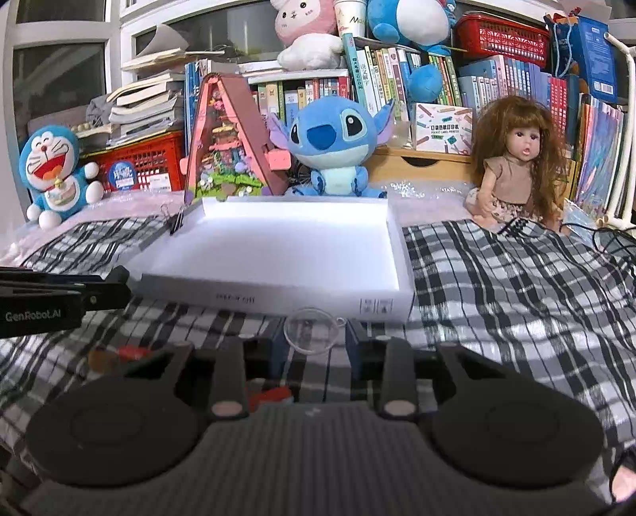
Q: Find the depth of the point at x=270, y=299. Tell me briefly.
A: 24.6 cm, roughly.
Q: The point at x=500, y=188 or the point at x=122, y=153: which one is nearer the camera? Answer in a sentence.
A: That would be the point at x=500, y=188.
Q: Which is more close to camera, the point at x=289, y=208 or the point at x=402, y=118? Tell me briefly.
A: the point at x=289, y=208
Q: Estimate the true distance between the point at x=223, y=184 and the point at x=122, y=153. Tell me briefly.
A: Straight line: 33.3 cm.
Q: What's the range from the camera to the point at x=223, y=184? Tell me briefly.
A: Approximately 50.8 cm.
Q: Camera distance of the point at x=473, y=58? Answer in a sentence.
A: Its depth is about 48.2 cm.
